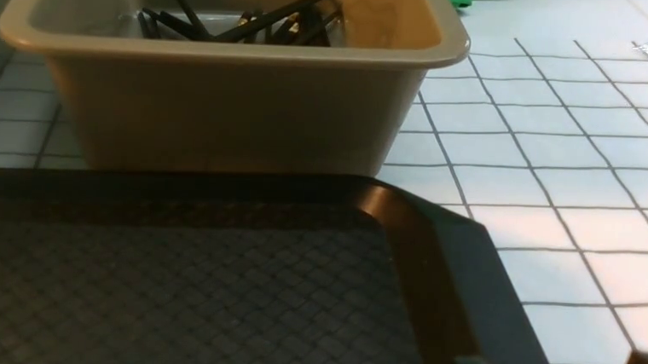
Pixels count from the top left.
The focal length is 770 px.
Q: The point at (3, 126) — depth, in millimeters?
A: 455
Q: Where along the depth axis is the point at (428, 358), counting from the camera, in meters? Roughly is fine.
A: 0.32
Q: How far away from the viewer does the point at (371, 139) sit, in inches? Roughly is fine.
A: 16
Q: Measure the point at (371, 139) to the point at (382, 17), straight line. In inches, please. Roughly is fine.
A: 6
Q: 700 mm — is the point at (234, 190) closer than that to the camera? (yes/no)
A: Yes.
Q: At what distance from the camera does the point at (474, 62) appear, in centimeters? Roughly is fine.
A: 58
